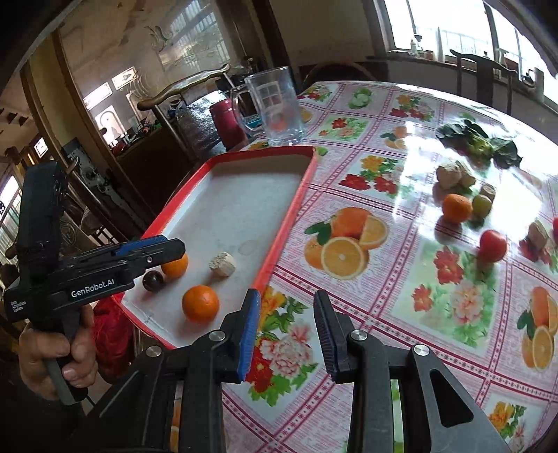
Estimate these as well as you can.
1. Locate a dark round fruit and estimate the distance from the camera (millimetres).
[153, 280], 216 mm
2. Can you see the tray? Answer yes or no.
Yes
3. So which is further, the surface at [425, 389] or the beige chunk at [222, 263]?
The beige chunk at [222, 263]
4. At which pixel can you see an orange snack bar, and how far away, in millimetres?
Not found
